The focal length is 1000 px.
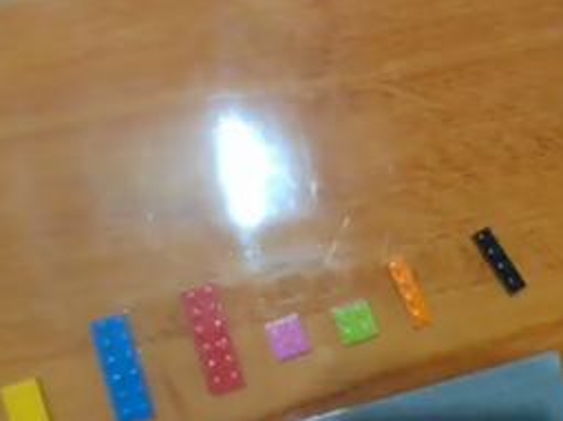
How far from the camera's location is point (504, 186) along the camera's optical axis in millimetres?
455

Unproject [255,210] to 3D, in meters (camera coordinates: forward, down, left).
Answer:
(0.454, 0.000, 0.012)

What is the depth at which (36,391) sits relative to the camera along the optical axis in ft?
1.443

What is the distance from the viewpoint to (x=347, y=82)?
458mm

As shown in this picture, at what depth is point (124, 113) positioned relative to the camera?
1.498 feet

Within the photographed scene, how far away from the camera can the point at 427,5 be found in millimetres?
460

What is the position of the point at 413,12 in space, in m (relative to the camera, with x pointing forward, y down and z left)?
(0.459, -0.091, -0.061)

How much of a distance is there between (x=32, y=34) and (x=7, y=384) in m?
0.158

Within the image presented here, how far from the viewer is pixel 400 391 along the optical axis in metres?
0.449

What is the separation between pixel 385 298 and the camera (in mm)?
452

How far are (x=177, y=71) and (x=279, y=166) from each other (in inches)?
2.47

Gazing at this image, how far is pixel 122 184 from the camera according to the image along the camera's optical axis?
0.455 meters

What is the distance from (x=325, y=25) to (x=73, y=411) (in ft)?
0.684

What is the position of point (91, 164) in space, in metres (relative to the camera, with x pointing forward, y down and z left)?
(0.455, -0.021, 0.086)

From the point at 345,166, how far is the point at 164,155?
0.082m

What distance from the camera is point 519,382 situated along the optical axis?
447 mm

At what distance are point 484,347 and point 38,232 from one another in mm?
209

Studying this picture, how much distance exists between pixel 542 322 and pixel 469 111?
0.103 m
